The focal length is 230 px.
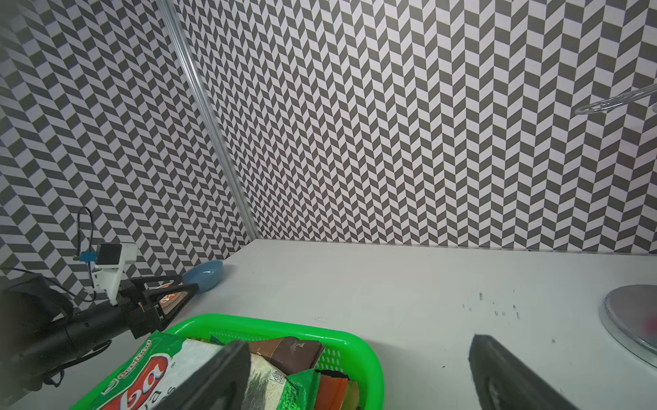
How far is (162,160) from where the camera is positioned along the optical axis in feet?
2.267

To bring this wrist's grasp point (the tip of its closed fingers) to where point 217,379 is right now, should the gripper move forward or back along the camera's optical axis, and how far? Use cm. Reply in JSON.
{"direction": "back", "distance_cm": 2.5}

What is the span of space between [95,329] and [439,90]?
726 mm

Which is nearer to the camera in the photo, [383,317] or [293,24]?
[383,317]

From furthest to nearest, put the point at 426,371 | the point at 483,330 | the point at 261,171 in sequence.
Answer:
the point at 261,171
the point at 483,330
the point at 426,371

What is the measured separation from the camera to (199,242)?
2.574 feet

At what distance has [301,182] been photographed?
729mm

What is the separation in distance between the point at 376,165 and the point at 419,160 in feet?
0.356

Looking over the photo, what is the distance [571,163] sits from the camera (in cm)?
43.0

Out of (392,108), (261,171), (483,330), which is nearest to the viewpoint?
(483,330)

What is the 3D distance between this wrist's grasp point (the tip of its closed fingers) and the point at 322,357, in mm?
238

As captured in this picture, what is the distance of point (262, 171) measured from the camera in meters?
0.785

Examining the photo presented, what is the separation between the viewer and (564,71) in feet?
1.275

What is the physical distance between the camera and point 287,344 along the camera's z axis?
0.867 ft

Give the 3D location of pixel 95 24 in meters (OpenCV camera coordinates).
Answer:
(-0.622, -0.442, 0.573)

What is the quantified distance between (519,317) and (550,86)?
378 millimetres

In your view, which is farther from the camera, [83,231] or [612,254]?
[83,231]

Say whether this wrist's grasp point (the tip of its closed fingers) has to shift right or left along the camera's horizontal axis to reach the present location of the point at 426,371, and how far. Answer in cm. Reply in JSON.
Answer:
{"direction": "right", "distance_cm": 11.4}

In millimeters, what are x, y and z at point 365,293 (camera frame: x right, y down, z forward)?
(45, 158, 486)

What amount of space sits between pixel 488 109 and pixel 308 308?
0.522 meters

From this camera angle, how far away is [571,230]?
0.469 m

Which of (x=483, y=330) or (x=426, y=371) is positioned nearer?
(x=426, y=371)

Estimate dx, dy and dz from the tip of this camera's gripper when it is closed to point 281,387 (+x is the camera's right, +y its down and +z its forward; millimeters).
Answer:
(-60, 100, 117)

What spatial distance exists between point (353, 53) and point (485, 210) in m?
0.448

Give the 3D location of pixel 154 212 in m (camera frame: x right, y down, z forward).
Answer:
(-0.561, -0.003, 0.671)

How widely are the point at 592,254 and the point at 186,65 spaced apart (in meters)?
1.178

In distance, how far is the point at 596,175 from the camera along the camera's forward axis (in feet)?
1.385
